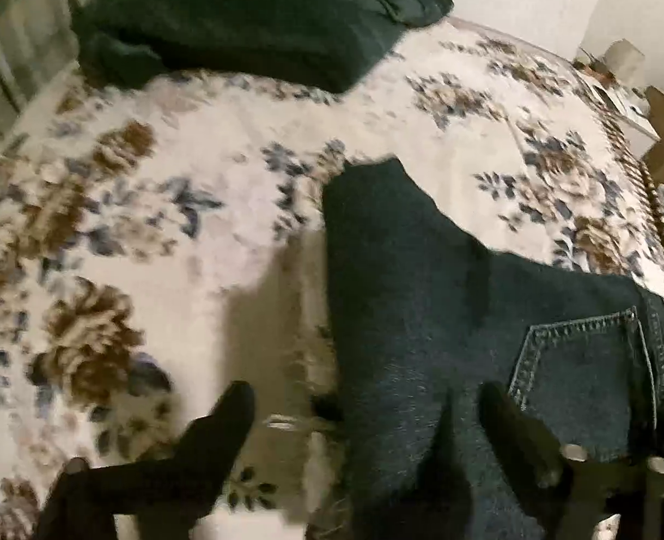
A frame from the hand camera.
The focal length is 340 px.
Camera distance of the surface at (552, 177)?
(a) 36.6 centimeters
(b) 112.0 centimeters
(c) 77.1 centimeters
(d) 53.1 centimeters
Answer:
(d) 53.1 centimeters
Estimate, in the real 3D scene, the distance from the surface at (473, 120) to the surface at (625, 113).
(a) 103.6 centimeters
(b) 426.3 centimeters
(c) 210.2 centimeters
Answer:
(a) 103.6 centimeters
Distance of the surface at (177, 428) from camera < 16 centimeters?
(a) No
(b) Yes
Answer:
(a) No
